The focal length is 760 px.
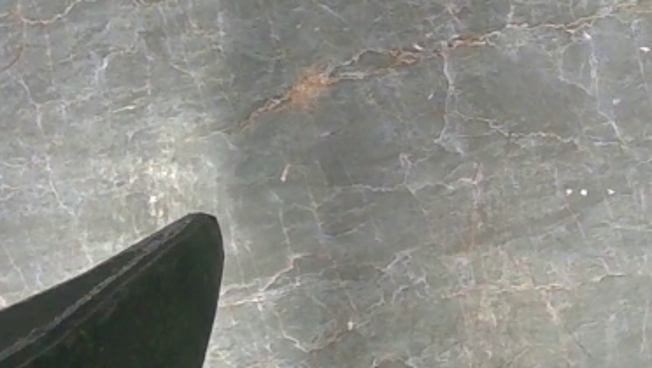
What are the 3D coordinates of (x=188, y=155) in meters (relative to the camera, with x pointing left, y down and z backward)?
(0.055, -0.012, -0.325)

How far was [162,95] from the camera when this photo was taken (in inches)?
12.64

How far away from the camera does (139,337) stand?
0.116 metres

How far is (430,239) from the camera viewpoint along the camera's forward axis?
0.336 metres

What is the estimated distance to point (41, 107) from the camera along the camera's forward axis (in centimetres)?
31.8

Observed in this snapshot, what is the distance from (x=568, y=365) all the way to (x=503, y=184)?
9.2 centimetres

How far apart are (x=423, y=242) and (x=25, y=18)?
18.5cm

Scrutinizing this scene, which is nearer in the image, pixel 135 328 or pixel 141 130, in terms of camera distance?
pixel 135 328

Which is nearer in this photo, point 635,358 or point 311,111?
point 311,111

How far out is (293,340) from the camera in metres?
0.336

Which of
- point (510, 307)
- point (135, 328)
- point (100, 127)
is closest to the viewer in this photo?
point (135, 328)

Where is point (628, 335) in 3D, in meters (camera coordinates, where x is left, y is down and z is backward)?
(-0.144, 0.073, -0.349)

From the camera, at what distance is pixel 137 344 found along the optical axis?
11.5 centimetres

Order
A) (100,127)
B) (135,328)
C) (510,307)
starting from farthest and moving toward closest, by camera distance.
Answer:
(510,307), (100,127), (135,328)

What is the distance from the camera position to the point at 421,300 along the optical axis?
1.112 feet

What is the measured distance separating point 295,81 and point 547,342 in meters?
0.166

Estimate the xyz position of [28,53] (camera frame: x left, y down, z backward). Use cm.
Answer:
(11.5, -5.2, -31.6)

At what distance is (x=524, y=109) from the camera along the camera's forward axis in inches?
13.13

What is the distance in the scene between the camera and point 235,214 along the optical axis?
329mm

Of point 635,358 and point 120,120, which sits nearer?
point 120,120

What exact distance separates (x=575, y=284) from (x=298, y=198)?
134 millimetres

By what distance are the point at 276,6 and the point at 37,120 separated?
0.104m

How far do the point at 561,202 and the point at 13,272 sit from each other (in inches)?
9.14
